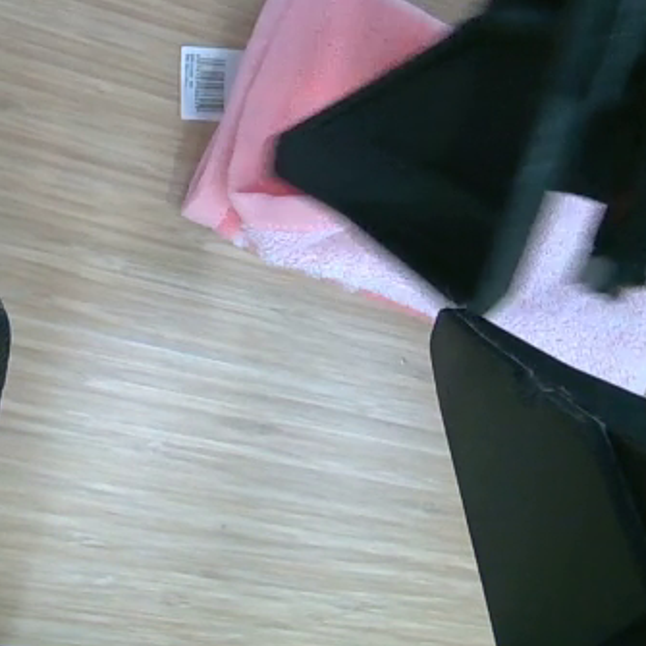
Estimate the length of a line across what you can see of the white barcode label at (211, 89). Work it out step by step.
True size ≈ 3.0 cm
Edges: (211, 49), (211, 120)
Apparent size = 120 - 49 = 71 px
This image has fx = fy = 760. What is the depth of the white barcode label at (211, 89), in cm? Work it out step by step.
Distance = focal length × true size / apparent size = 760 × 3.0 / 71 = 32.1 cm
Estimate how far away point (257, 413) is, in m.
0.334
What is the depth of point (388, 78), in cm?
18.3
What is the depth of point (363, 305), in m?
0.341
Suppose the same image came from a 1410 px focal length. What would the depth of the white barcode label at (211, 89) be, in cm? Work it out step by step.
Distance = focal length × true size / apparent size = 1410 × 3.0 / 71 = 59.6 cm
